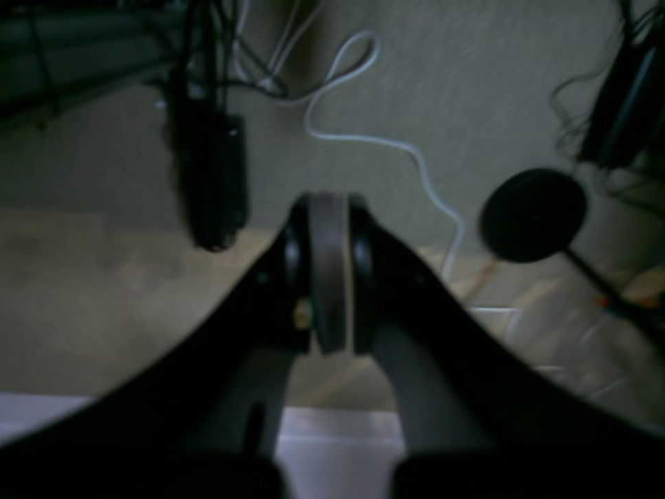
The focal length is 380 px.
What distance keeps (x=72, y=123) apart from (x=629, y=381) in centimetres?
155.3

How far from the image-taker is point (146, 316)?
903mm

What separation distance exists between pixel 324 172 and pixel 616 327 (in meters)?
0.89

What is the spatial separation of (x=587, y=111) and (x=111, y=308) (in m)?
1.07

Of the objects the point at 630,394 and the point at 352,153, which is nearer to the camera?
the point at 352,153

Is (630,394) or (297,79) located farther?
(630,394)

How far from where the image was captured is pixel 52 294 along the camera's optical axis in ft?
2.81

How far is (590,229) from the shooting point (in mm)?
798

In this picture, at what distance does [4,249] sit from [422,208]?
2.825 feet

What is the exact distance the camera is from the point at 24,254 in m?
0.80

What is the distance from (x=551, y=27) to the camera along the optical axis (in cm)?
59.9

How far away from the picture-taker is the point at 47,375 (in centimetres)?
99.7

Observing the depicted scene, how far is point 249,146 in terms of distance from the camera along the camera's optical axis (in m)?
0.69

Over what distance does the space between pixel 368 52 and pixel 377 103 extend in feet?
0.27

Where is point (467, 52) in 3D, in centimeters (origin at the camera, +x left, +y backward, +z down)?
(-22.2, -61.7, -32.4)

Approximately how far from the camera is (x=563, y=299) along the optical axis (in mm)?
924

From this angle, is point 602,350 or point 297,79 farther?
point 602,350

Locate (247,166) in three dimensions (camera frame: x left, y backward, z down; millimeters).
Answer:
(158, -715, -155)

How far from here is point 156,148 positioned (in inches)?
27.33

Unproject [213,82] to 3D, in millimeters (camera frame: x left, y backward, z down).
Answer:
(191, -615, -268)

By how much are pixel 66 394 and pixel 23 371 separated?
0.12 meters
